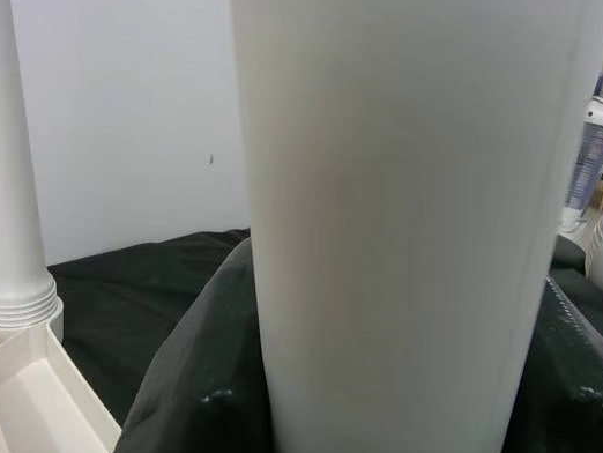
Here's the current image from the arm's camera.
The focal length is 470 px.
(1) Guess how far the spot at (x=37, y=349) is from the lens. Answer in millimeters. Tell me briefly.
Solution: I'd estimate 403 millimeters.
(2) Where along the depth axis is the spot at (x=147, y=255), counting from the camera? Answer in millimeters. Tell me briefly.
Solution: About 614 millimeters from the camera.
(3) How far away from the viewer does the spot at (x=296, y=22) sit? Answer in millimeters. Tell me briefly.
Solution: Approximately 50 millimeters.
